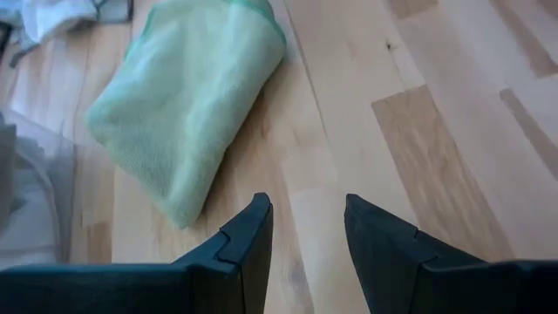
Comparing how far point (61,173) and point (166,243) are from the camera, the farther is point (61,173).
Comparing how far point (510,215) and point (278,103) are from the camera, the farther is point (278,103).
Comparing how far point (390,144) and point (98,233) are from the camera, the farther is point (98,233).
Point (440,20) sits 0.249 m from the camera.
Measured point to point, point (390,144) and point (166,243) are 0.208 m apart.
